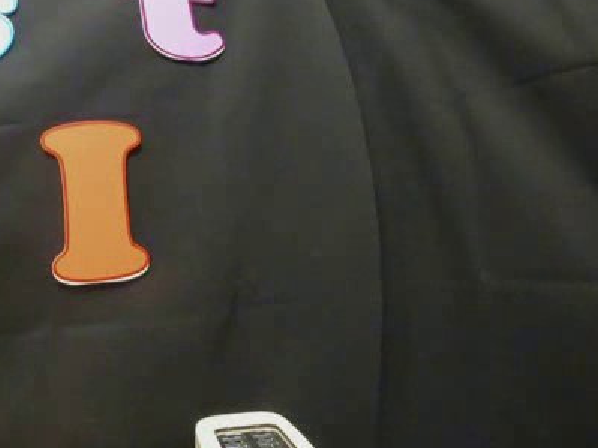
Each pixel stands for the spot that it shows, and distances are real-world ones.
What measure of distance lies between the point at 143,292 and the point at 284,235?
292 millimetres

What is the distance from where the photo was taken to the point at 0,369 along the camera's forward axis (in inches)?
24.61

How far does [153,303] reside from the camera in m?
0.77

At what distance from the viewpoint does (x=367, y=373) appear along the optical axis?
0.95m

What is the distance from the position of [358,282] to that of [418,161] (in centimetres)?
31.6

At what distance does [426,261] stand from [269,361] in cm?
38.7

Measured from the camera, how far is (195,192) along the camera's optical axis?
84.4 centimetres

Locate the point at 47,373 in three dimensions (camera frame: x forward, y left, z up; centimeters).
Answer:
(66.1, 40.0, -27.2)

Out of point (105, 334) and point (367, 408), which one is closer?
point (105, 334)

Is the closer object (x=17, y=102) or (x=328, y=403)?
(x=17, y=102)

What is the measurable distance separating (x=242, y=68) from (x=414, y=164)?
1.335 ft

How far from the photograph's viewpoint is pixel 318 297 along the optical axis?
0.92m

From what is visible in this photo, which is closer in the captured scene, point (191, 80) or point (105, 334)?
point (105, 334)

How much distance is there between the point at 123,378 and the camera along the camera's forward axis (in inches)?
28.38

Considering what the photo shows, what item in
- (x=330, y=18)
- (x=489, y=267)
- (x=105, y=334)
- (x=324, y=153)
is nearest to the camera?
(x=105, y=334)

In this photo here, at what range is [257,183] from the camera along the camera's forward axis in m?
0.91

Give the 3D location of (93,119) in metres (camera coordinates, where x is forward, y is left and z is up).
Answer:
(0.788, 0.343, 0.225)

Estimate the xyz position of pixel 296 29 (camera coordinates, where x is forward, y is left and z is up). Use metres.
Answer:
(1.063, -0.038, 0.519)

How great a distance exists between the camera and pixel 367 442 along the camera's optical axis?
0.93 m

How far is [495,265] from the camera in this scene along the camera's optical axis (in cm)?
85.7

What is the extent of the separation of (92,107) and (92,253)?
12.17 inches

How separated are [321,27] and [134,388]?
1009 millimetres

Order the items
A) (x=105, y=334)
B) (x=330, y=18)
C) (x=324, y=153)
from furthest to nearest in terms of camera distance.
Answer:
(x=330, y=18) > (x=324, y=153) > (x=105, y=334)
